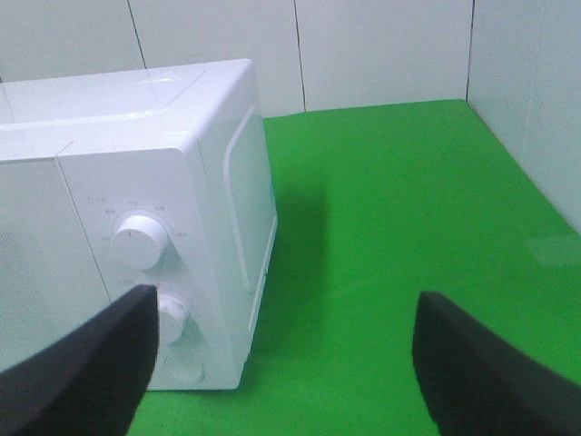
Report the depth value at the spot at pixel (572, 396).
7.4 centimeters.
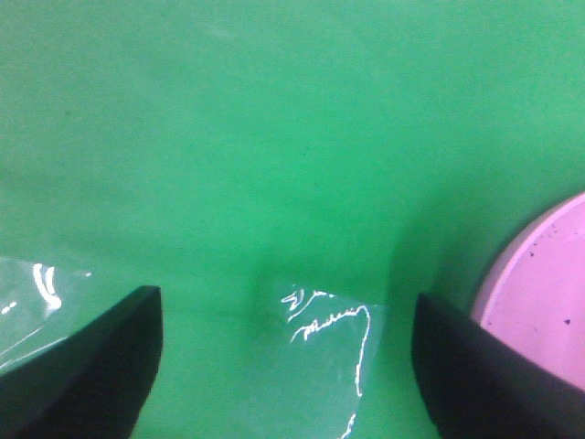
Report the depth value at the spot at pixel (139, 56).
22.9 centimeters.
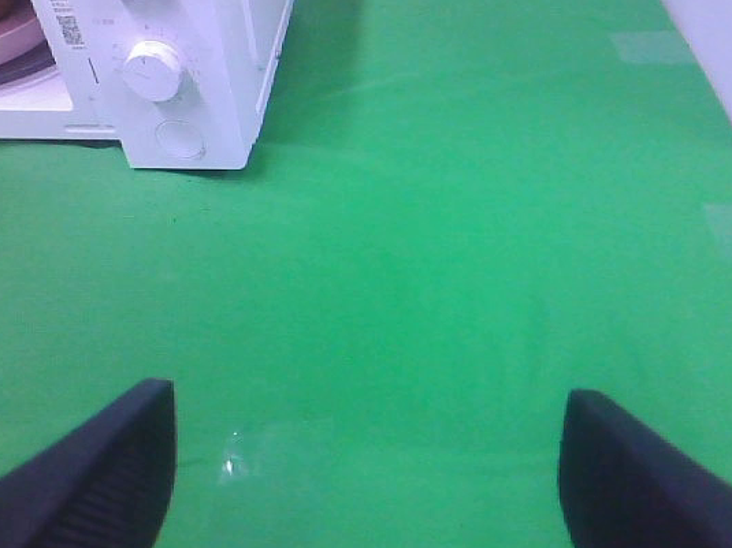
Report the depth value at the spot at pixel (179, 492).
38.3 centimeters.
